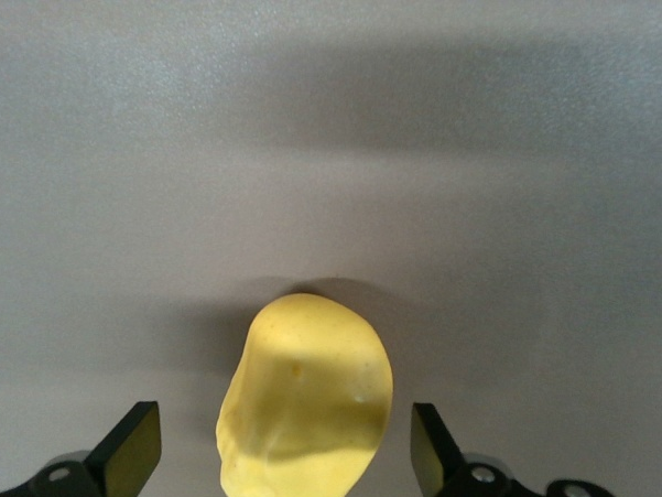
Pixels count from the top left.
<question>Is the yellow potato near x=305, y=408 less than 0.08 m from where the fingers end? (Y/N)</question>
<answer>Y.</answer>
